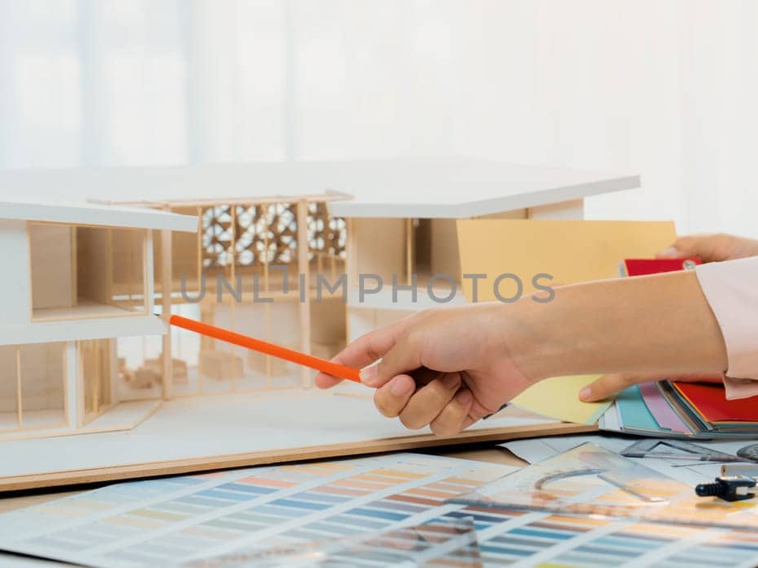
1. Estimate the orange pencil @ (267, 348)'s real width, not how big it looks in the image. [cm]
0.7 cm
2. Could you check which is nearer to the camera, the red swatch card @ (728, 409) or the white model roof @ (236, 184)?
the red swatch card
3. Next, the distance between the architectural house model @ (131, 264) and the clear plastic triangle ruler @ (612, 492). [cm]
40.6 cm
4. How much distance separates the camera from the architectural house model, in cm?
125.8 cm
